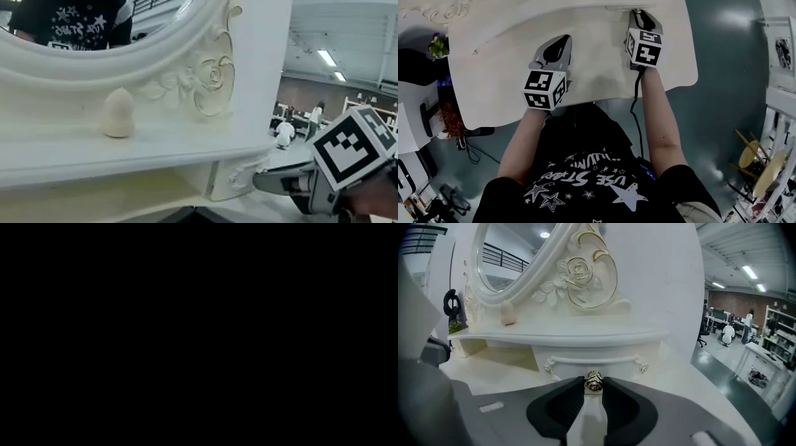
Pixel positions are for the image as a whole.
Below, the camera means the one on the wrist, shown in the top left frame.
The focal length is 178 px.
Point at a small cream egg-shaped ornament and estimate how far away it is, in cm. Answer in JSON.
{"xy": [118, 114], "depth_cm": 19.8}
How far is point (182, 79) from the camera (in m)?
0.30
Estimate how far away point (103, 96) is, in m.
0.22
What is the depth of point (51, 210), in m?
0.16
